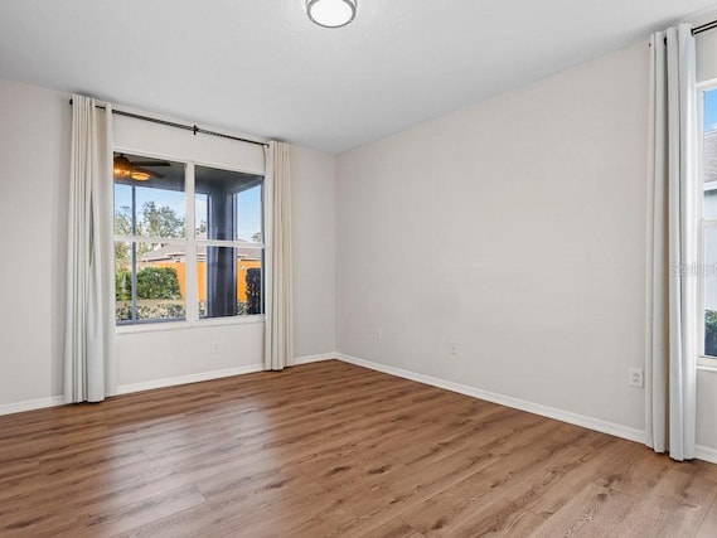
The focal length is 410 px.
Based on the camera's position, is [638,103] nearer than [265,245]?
Yes

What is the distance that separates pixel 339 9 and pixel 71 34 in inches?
73.8

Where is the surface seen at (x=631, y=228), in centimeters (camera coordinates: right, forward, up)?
(193, 301, 29)

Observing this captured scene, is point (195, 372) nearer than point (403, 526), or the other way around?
point (403, 526)

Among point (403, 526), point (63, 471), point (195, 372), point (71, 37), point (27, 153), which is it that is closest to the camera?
point (403, 526)

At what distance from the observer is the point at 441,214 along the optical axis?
4345 mm

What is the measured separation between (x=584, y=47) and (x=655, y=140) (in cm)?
87

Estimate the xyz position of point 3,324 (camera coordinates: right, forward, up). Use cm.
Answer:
(-297, 333, -46)

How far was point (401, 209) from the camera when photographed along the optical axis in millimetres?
4802

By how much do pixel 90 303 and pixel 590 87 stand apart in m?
4.54

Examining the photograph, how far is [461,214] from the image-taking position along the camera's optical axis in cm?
414

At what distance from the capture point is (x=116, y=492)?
2158 mm

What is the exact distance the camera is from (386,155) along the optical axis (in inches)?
196

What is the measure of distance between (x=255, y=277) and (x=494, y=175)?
116 inches

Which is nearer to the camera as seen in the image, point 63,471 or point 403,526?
point 403,526

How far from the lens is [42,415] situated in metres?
3.31

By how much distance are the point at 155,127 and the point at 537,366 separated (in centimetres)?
431

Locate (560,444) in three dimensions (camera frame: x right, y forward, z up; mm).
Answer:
(1374, 2893, -1197)

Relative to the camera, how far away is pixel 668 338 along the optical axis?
9.00 ft

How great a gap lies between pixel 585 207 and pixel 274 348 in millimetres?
3517

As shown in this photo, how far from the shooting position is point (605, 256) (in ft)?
10.3

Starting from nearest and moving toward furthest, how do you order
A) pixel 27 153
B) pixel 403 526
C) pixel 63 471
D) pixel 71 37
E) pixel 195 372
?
1. pixel 403 526
2. pixel 63 471
3. pixel 71 37
4. pixel 27 153
5. pixel 195 372

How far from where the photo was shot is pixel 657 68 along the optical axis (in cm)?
279
